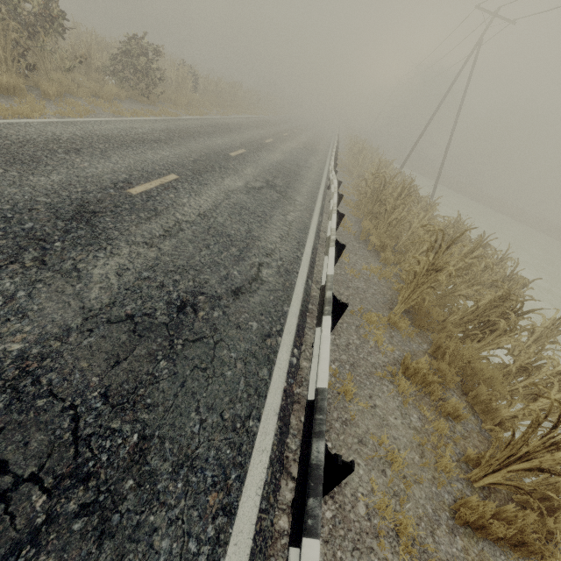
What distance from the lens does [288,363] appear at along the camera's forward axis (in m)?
3.58

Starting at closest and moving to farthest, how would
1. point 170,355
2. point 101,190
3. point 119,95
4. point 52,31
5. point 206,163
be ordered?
1. point 170,355
2. point 101,190
3. point 206,163
4. point 52,31
5. point 119,95

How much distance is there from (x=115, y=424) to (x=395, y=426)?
3.18 meters

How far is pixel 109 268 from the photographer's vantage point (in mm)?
3582

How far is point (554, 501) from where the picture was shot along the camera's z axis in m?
3.23

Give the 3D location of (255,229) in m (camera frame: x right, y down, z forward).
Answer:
(-0.55, -1.13, 6.17)

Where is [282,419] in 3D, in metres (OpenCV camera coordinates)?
(0.02, 1.47, 2.97)

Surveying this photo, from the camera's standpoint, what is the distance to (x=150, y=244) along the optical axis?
430 cm

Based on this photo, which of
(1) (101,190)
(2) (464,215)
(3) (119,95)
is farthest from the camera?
(2) (464,215)

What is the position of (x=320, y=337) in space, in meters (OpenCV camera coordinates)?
(0.42, 0.60, 2.95)

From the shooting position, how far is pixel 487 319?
563cm

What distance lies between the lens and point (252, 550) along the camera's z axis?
2.05 meters

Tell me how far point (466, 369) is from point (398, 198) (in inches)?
224

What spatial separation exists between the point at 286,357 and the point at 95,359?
2077 millimetres

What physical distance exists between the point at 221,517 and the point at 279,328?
7.32ft

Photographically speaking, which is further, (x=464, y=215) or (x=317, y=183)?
(x=464, y=215)

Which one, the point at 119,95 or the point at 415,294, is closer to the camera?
the point at 415,294

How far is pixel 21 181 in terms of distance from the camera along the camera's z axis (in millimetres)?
4402

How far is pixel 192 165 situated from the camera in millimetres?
7863

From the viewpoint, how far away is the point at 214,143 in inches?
427

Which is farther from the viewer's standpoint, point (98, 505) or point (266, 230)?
point (266, 230)
